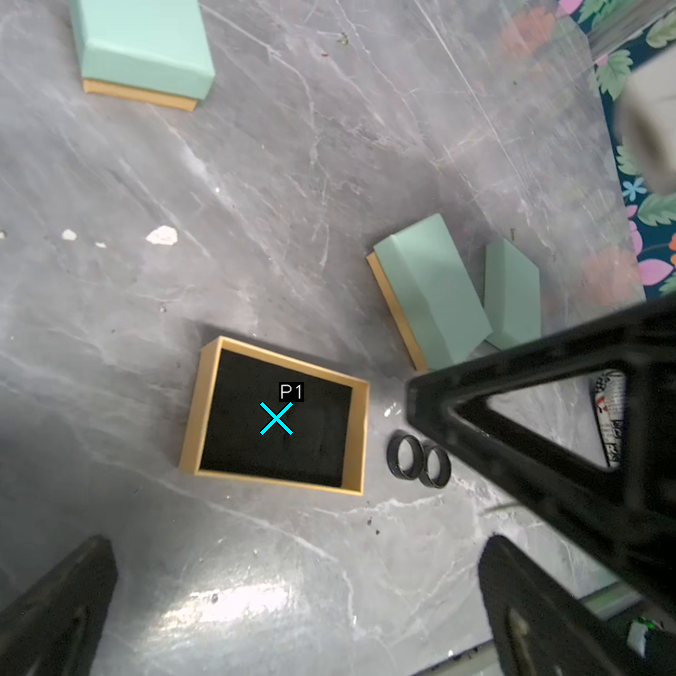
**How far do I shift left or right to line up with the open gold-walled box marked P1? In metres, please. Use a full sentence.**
The left/right gap between the gripper fingers and the open gold-walled box marked P1 measures 0.012 m left.

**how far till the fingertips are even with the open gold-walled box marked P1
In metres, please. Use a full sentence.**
The approach-axis offset between the TCP and the open gold-walled box marked P1 is 0.069 m.

